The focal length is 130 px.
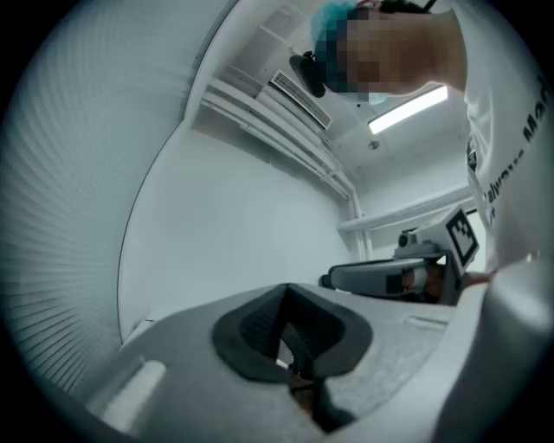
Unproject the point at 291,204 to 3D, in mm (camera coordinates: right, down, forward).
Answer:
(158, -259, 1965)

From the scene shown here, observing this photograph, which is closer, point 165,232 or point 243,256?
point 165,232

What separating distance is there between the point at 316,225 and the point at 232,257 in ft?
5.248

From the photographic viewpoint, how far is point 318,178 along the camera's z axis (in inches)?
110.65

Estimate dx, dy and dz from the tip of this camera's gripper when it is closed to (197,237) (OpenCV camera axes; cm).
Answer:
(-72.0, 8.3, 89.6)

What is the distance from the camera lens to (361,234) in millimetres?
2942

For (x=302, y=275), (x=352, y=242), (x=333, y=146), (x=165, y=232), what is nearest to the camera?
(x=165, y=232)

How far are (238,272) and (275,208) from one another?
3.059ft

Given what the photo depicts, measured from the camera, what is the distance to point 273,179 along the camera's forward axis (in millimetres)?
1847

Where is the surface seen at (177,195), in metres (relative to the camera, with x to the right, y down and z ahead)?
(-0.888, -0.220, 0.935)

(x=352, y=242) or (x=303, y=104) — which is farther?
(x=352, y=242)

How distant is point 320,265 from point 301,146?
6.477 feet

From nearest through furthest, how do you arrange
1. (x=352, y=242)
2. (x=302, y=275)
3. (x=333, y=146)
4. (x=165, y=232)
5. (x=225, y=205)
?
(x=165, y=232)
(x=225, y=205)
(x=302, y=275)
(x=333, y=146)
(x=352, y=242)

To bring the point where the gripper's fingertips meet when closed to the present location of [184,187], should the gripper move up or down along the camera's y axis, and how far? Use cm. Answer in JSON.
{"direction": "up", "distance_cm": 36.2}

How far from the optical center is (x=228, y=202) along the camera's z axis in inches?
51.11

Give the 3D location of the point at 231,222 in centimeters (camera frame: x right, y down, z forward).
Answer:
(-49.5, 1.2, 126.3)

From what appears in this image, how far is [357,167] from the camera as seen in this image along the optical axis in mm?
2905

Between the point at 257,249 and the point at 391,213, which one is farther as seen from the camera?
the point at 391,213

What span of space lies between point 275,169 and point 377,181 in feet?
8.243

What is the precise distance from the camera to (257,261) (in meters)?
1.359

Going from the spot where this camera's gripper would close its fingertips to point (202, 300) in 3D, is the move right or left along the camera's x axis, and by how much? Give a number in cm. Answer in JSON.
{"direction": "left", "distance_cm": 66.4}

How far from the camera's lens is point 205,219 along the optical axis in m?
1.090

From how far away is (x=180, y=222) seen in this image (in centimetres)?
92.5

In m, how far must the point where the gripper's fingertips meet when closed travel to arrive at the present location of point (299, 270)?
1.774

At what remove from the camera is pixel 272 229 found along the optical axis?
1608 mm

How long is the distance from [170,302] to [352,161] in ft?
12.377

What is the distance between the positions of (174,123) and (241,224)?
3.745 feet
